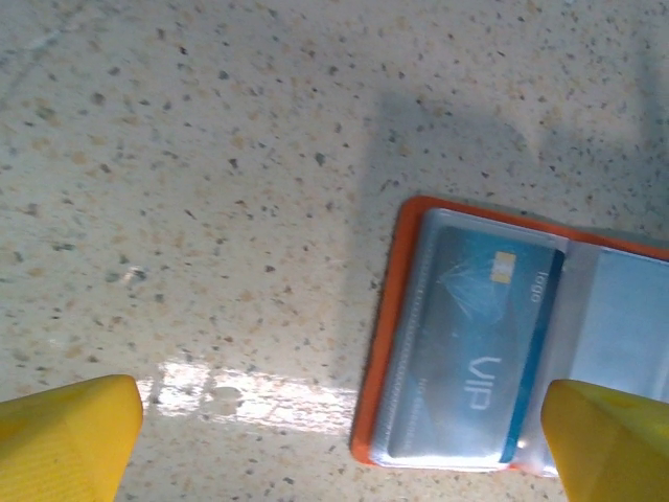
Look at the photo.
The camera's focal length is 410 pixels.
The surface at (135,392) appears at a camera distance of 92 millimeters.
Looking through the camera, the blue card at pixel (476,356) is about 148 millimeters away.
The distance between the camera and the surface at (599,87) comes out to 162 millimeters.
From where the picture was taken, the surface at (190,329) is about 131 millimeters away.
